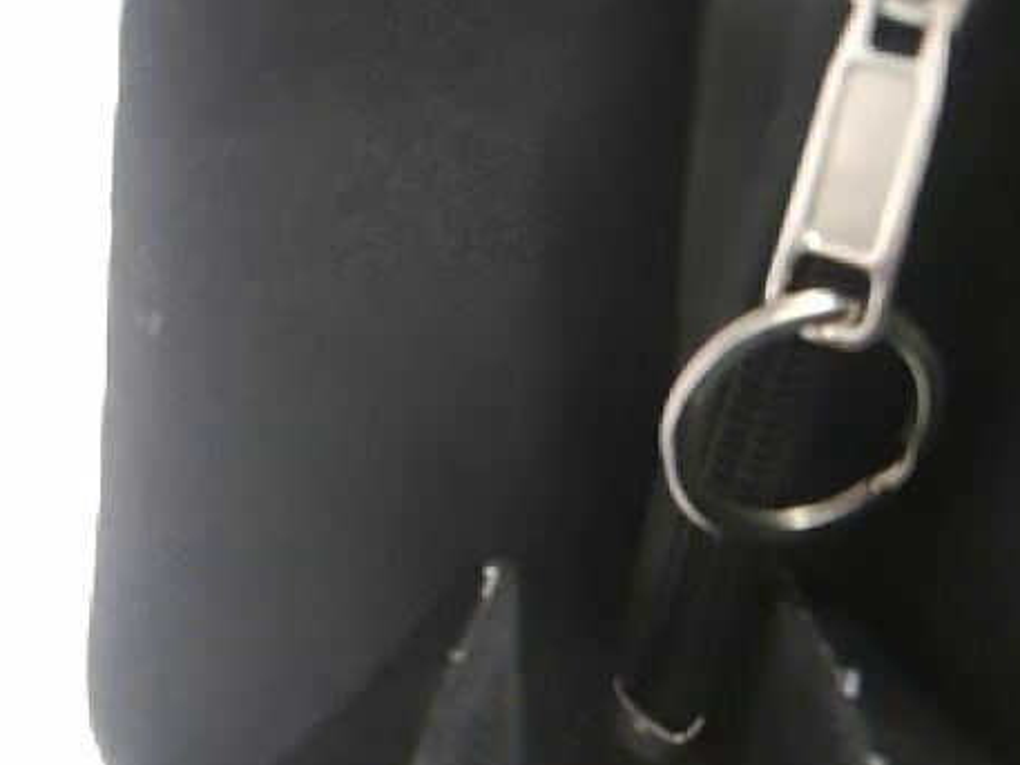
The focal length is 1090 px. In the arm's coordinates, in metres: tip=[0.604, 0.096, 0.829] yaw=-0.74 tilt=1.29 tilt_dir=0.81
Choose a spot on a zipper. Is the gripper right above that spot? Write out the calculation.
Zipper: at (884, 146)
Going straight down, the gripper lands at: (636, 640)
Gap right in the picture ≈ 0.013 m
Gap up in the picture ≈ 0.000 m
Picture right, in the arm's axes = (cos(yaw), sin(yaw)) = (cos(-0.74), sin(-0.74)) = (0.738, -0.674)
Picture up, in the arm's axes = (-sin(yaw), cos(yaw)) = (0.674, 0.738)
Move = gap right × picture right + gap up × picture up = 0.013 × (0.738, -0.674) + 0.000 × (0.674, 0.738) = (0.010, -0.009) m
Goal = tip + move = (0.604, 0.096) + (0.010, -0.009) = (0.614, 0.087) m
Distance to move = √(0.010² + (-0.009)²) = 0.013 m
Lined up (within 0.02 m)? 0.013 < 0.02, so yes
